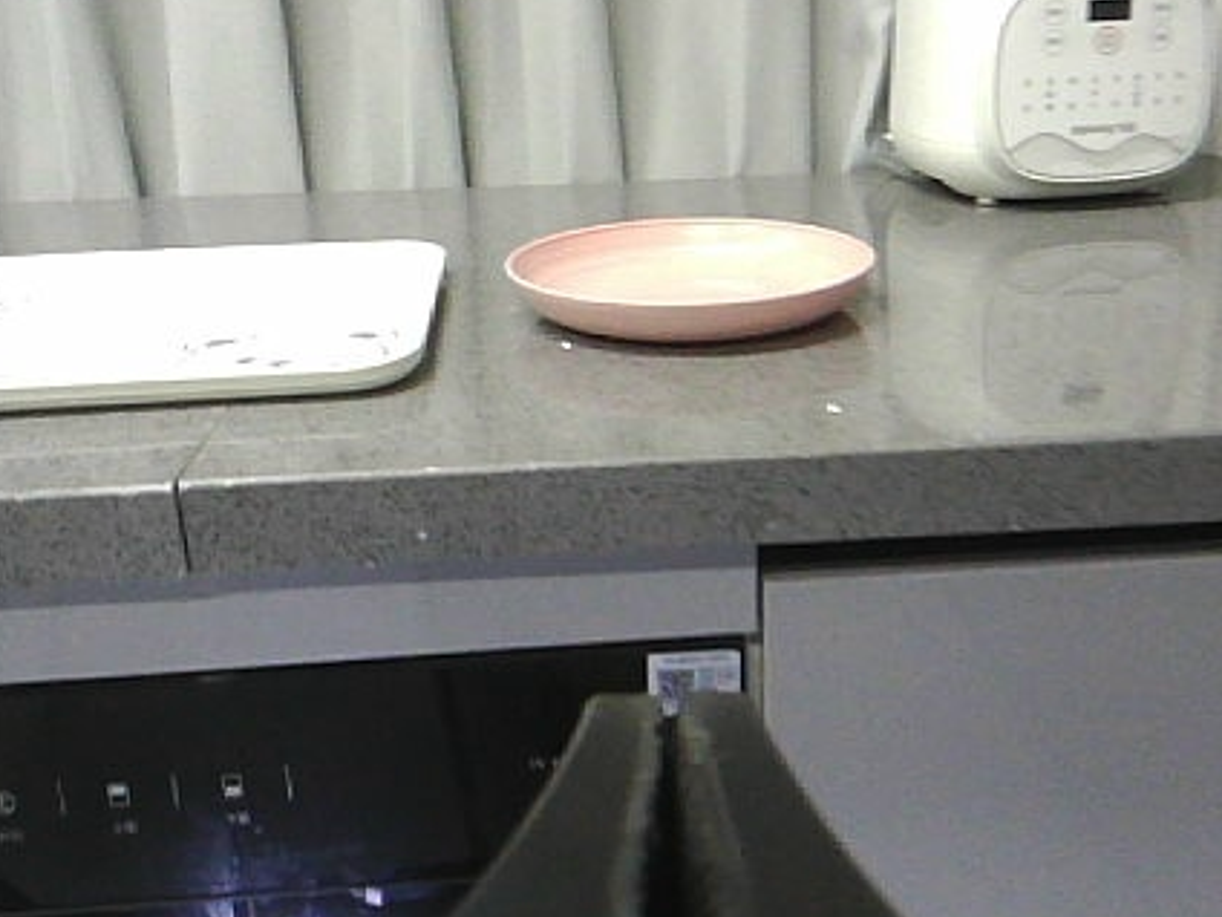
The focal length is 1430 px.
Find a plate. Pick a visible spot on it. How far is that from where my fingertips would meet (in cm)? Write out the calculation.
Where the fingertips would meet: pixel (673, 799), depth: about 12.0 cm
Plate: pixel (649, 278), depth: about 80.8 cm
Forward = object depth - fingertip depth = 80.8 - 12.0 = 68.8 cm
Right of the fingertips: about -1.3 cm
Down from the fingertips: about -12.3 cm
Straight-line distance = sqrt(forward^2 + right^2 + down^2) = sqrt(68.8^2 + (-1.3)^2 + (-12.3)^2) = 69.9 cm
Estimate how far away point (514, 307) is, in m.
0.78
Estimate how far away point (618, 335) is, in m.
0.70
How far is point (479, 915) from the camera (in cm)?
8.3
